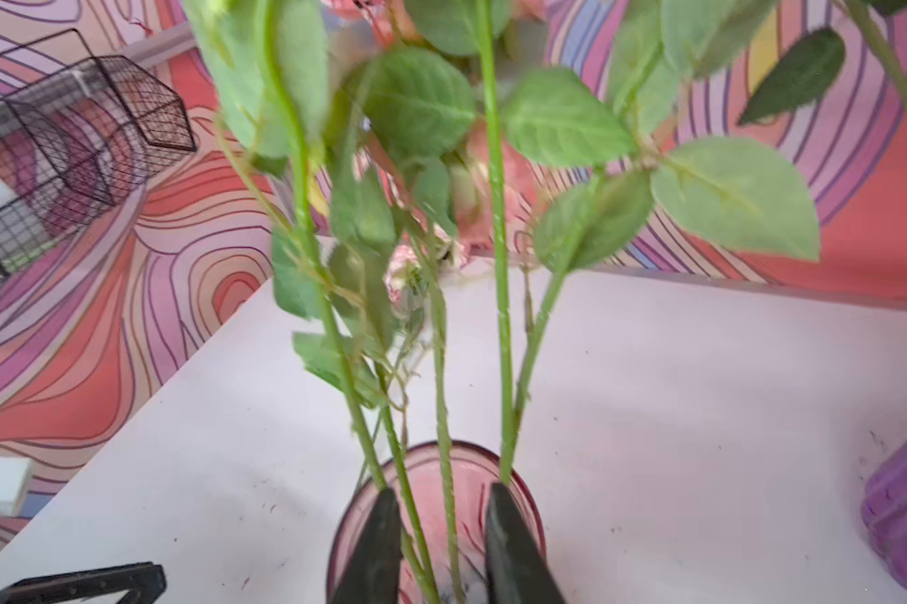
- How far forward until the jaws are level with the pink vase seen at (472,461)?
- about 101 mm
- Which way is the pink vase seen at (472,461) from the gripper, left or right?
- right
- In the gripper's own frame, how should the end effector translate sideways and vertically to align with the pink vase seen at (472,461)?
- right by 22 mm; down by 108 mm
